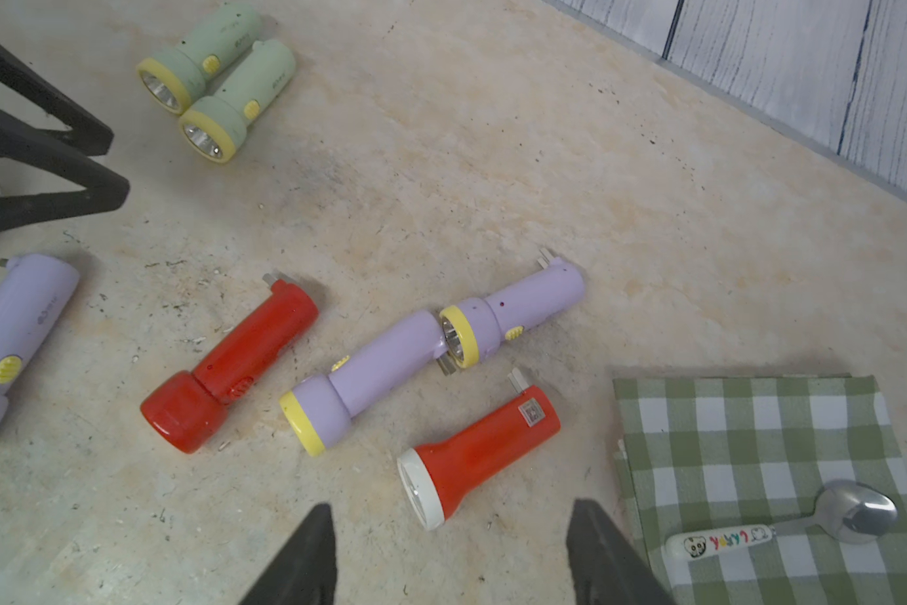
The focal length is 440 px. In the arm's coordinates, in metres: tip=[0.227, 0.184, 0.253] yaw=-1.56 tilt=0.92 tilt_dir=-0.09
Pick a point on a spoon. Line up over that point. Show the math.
Spoon: at (857, 514)
Going straight down, the gripper lands at: (420, 496)
Offset right in the image ≈ 0.308 m
Offset up in the image ≈ -0.009 m
Image right, in the arm's axes = (cos(yaw), sin(yaw)) = (cos(-1.56), sin(-1.56)) = (0.011, -1.000)
Image up, in the arm's axes = (-sin(yaw), cos(yaw)) = (1.000, 0.011)
Move = offset right × image right + offset up × image up = 0.308 × (0.011, -1.000) + (-0.009) × (1.000, 0.011) = (-0.006, -0.308) m
Goal = tip + move = (0.227, 0.184) + (-0.006, -0.308) = (0.221, -0.124) m
Length of the move = √((-0.006)² + (-0.308)²) = 0.308 m
Lined up to begin with (within 0.02 m)? 0.308 ≥ 0.02, so no
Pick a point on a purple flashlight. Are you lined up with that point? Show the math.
Purple flashlight: at (460, 339)
Going straight down, the gripper lands at: (420, 496)
Offset right in the image ≈ 0.024 m
Offset up in the image ≈ 0.095 m
Image right, in the arm's axes = (cos(yaw), sin(yaw)) = (cos(-1.56), sin(-1.56)) = (0.011, -1.000)
Image up, in the arm's axes = (-sin(yaw), cos(yaw)) = (1.000, 0.011)
Move = offset right × image right + offset up × image up = 0.024 × (0.011, -1.000) + 0.095 × (1.000, 0.011) = (0.095, -0.023) m
Goal = tip + move = (0.227, 0.184) + (0.095, -0.023) = (0.322, 0.161) m
Length of the move = √(0.095² + (-0.023)²) = 0.098 m
Lined up (within 0.02 m)? 0.098 ≥ 0.02, so no
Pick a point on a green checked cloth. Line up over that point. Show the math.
Green checked cloth: at (730, 454)
Going straight down, the gripper lands at: (420, 496)
Offset right in the image ≈ 0.234 m
Offset up in the image ≈ 0.027 m
Image right, in the arm's axes = (cos(yaw), sin(yaw)) = (cos(-1.56), sin(-1.56)) = (0.011, -1.000)
Image up, in the arm's axes = (-sin(yaw), cos(yaw)) = (1.000, 0.011)
Move = offset right × image right + offset up × image up = 0.234 × (0.011, -1.000) + 0.027 × (1.000, 0.011) = (0.030, -0.234) m
Goal = tip + move = (0.227, 0.184) + (0.030, -0.234) = (0.257, -0.050) m
Length of the move = √(0.030² + (-0.234)²) = 0.236 m
Lined up to begin with (within 0.02 m)? 0.236 ≥ 0.02, so no
